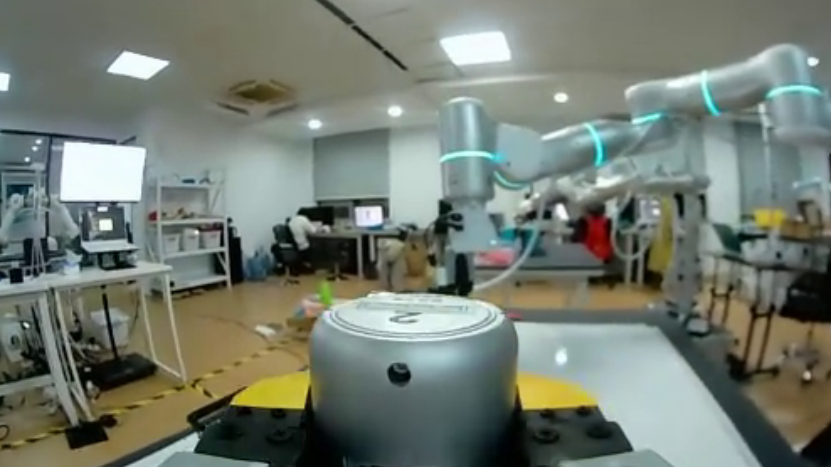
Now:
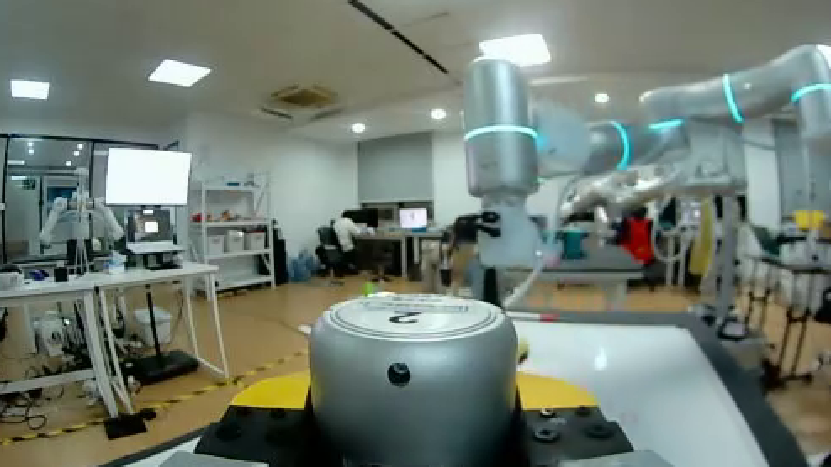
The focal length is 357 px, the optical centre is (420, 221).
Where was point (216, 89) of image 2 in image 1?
[173, 83]
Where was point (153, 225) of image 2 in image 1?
[108, 223]
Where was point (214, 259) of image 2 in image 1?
[169, 258]
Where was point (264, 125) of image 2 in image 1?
[220, 120]
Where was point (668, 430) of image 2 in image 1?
[651, 431]
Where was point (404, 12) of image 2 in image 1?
[365, 7]
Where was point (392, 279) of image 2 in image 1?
[349, 278]
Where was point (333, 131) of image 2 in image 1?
[290, 127]
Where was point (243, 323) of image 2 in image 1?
[199, 324]
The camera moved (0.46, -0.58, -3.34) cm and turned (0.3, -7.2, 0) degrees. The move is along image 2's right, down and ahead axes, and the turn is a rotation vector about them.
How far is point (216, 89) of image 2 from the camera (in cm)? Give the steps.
Same point in image 1: (173, 83)
Lens distortion: too large to triangulate
Estimated depth ≈ 359.5 cm
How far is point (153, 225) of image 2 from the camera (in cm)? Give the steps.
Same point in image 1: (108, 223)
Lens distortion: too large to triangulate
Estimated depth ≈ 185.0 cm
